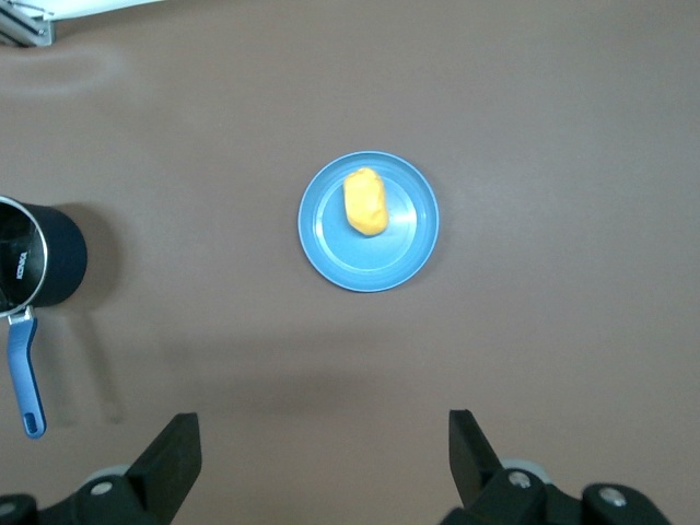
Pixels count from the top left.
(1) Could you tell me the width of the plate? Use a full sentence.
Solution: Side to side, the width of the plate is about 19.8 centimetres.
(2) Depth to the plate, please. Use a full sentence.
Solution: The camera depth at the plate is 60.9 centimetres.
